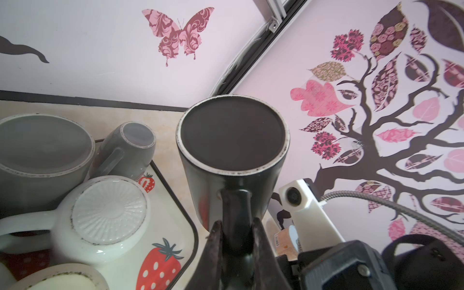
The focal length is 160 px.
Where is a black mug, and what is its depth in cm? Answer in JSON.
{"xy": [232, 134], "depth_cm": 10.5}
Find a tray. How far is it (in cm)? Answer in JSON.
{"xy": [171, 227], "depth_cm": 31.2}
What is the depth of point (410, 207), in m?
0.444
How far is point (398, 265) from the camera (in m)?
0.175
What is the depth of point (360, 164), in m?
0.493
